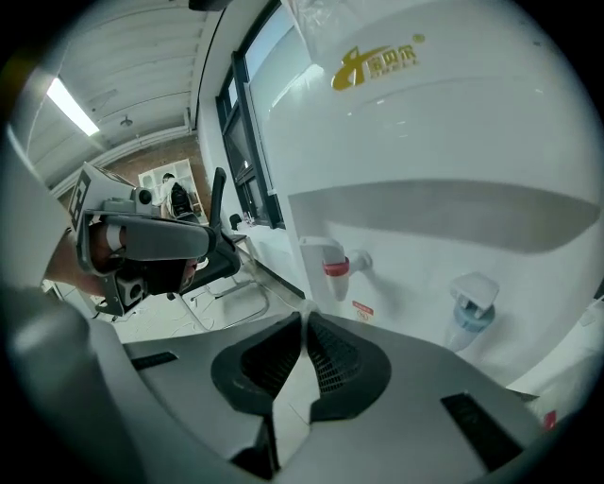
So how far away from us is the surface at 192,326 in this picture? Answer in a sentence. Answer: The distance from the camera to the surface at 192,326 is 0.90 m.
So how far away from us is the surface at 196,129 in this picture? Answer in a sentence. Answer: The distance from the camera to the surface at 196,129 is 1.99 m.
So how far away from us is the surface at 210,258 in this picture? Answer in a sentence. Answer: The distance from the camera to the surface at 210,258 is 0.90 m.
